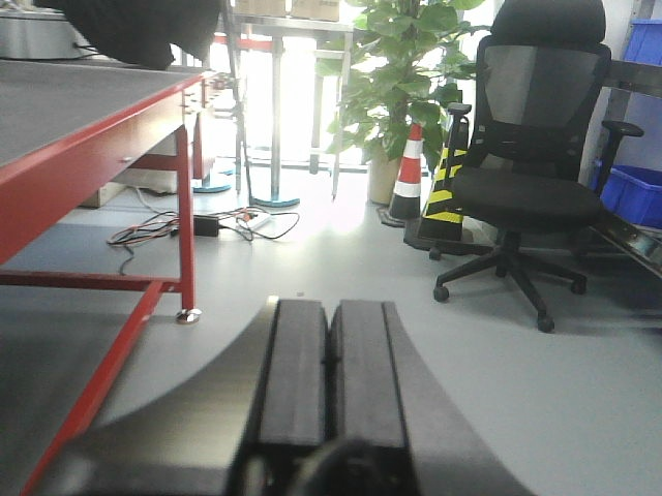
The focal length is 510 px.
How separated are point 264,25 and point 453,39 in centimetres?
92.6

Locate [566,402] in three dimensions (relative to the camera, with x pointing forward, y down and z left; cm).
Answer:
(145.4, 48.8, -67.0)

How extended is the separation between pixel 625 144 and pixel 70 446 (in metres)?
2.484

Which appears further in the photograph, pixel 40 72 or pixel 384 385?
pixel 40 72

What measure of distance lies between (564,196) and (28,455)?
1.680 m

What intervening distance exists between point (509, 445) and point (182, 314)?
1038 mm

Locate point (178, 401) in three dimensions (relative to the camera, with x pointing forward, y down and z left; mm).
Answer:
(77, 26, 21)

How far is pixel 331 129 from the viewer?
2.843m

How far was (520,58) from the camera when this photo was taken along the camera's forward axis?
200.9cm

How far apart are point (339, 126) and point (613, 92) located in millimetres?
1244

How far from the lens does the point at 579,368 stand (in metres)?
1.608

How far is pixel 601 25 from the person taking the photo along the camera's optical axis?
1887mm

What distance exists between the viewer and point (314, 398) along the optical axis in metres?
0.083

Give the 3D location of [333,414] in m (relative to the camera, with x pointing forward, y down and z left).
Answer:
(0.084, 0.030, -0.002)

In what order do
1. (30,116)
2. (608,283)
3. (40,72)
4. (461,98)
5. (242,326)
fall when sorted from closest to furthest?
(30,116) → (40,72) → (242,326) → (608,283) → (461,98)

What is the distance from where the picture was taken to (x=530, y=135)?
80.66 inches

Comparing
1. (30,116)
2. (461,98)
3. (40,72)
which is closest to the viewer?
(30,116)

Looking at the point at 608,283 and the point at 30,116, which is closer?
the point at 30,116

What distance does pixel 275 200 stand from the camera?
2.819 meters

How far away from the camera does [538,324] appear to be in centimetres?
181.3

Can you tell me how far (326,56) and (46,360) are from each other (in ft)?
6.334

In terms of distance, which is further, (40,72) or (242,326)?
(242,326)

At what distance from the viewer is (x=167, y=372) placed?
1.471 meters
